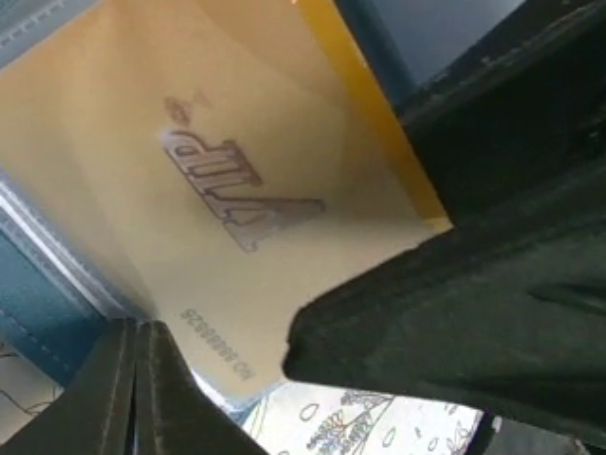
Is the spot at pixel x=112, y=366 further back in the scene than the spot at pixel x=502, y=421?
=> nope
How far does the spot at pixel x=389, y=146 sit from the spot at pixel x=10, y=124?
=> Around 0.059 m, point to point.
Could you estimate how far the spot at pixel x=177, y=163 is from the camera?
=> The spot at pixel x=177, y=163 sits about 0.126 m away.
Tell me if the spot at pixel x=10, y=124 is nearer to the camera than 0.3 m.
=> yep
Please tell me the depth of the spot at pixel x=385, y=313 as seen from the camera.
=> Its depth is about 0.117 m.
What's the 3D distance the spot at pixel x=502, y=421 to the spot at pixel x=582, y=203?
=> approx 0.174 m
